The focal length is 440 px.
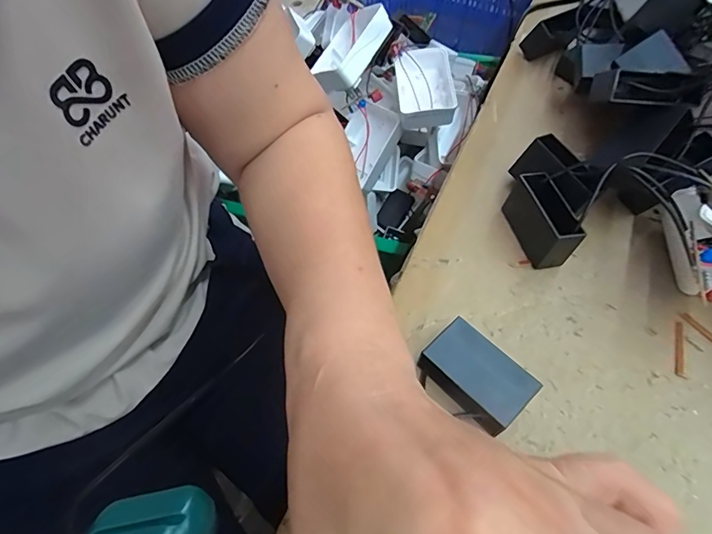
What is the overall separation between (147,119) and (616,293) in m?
0.260

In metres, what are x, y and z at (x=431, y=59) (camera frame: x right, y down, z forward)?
(0.081, -0.226, 0.484)

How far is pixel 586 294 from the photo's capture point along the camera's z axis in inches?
9.89

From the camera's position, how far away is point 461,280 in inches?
10.01

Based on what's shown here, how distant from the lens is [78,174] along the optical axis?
0.600 feet

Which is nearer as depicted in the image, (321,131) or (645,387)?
(645,387)

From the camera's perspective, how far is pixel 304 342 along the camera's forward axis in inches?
6.66

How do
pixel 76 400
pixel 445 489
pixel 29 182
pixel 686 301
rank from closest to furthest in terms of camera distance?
1. pixel 445 489
2. pixel 29 182
3. pixel 686 301
4. pixel 76 400

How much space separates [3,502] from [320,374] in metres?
0.279

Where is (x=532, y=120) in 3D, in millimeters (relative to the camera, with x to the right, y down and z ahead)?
(132, -110, 339)

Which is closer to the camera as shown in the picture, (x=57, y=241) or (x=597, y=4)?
(x=57, y=241)

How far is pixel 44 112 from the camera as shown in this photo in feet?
0.538

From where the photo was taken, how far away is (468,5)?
1.637 m

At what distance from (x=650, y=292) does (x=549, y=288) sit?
2.20 inches

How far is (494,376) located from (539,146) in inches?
5.66

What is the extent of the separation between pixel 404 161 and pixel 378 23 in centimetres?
15.6

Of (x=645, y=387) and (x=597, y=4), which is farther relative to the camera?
(x=597, y=4)

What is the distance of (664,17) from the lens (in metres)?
0.300

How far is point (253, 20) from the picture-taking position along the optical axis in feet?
0.682

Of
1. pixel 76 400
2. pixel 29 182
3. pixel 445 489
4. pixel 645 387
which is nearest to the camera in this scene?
pixel 445 489

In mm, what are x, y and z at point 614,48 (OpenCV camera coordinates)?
(177, -150, 312)

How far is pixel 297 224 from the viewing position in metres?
0.220

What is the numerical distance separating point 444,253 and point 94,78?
0.638 ft
